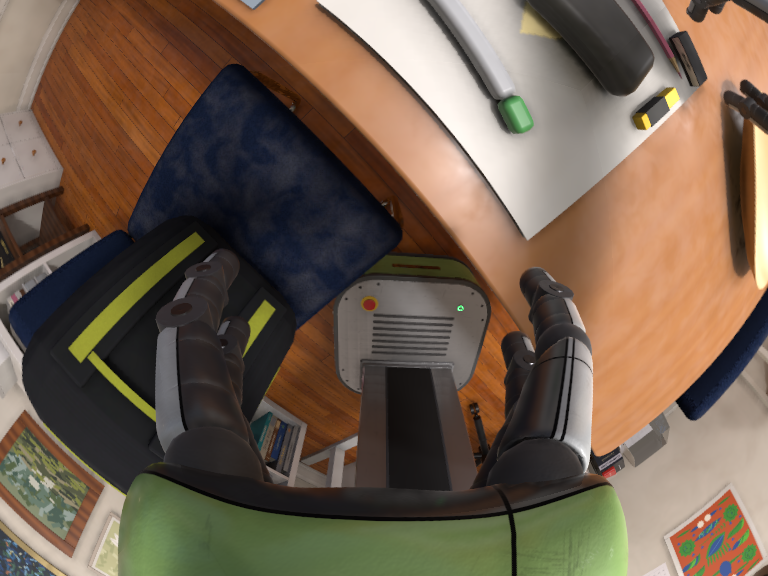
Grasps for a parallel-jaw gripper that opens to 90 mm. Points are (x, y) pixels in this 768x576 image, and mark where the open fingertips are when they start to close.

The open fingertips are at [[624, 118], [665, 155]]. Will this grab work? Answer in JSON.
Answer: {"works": false, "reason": "slips"}

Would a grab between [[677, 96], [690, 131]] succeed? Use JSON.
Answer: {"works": false, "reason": "misses"}

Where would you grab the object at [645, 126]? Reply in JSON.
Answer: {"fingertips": [[645, 88], [661, 126]]}

